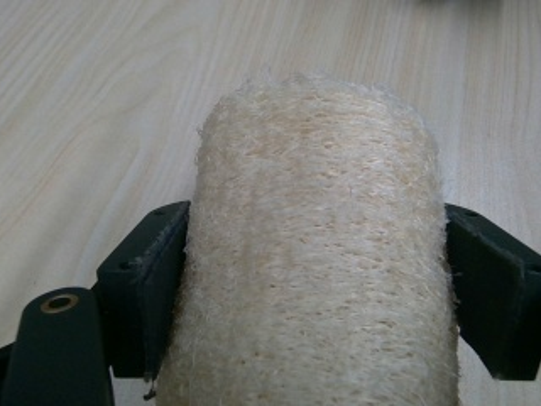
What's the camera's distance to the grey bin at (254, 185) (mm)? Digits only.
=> Not visible
Is a loofah visible?
=> Yes
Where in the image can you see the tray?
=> No tray in this image
